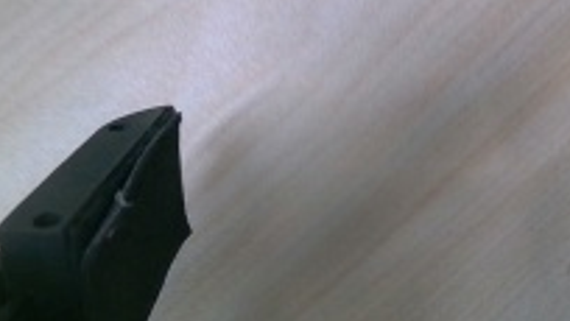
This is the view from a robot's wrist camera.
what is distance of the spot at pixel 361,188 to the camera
126 millimeters
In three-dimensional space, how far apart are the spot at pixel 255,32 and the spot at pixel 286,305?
57 millimeters
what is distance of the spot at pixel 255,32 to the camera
124 millimeters
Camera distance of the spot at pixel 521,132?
124 millimeters
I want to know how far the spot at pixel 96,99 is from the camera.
127 millimeters
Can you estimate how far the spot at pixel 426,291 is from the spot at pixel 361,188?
25 millimeters
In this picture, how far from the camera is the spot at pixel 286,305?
128 millimeters
